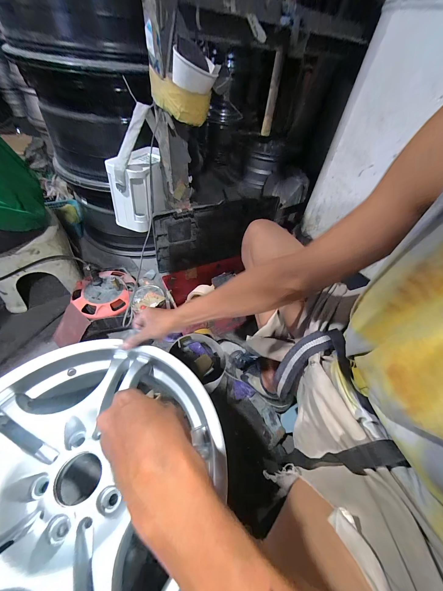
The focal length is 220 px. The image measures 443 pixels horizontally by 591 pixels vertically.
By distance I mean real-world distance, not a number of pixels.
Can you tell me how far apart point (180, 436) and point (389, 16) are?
67.7cm

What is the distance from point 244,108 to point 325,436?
4.539 feet

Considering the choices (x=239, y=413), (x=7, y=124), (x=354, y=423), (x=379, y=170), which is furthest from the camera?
(x=7, y=124)

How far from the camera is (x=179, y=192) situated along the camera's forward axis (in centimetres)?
60.4

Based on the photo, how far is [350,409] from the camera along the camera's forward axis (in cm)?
30.3

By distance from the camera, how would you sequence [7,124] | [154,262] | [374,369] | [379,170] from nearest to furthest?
1. [374,369]
2. [379,170]
3. [154,262]
4. [7,124]

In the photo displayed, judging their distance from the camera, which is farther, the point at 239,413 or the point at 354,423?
the point at 239,413

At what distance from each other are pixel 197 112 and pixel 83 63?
30.2cm

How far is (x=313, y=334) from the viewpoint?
0.395m

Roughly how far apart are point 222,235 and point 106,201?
42.4cm

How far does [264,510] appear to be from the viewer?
0.455 meters

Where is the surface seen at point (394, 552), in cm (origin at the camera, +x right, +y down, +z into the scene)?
(15.9, 23.6, 20.6)

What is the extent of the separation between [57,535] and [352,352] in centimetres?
50.0

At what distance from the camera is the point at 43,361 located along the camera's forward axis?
44.3 cm

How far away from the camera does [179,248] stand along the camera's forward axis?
2.294 feet

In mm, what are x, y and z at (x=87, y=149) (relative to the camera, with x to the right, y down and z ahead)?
(-389, -422, 652)

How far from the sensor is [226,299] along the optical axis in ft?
1.344

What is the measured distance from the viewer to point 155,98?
0.437 meters

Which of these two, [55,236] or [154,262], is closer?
[55,236]

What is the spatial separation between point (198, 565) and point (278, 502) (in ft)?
1.486

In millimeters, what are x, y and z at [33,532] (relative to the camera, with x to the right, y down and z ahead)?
(-260, 327, 310)

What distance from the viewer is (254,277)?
0.393 m

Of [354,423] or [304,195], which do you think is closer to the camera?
[354,423]
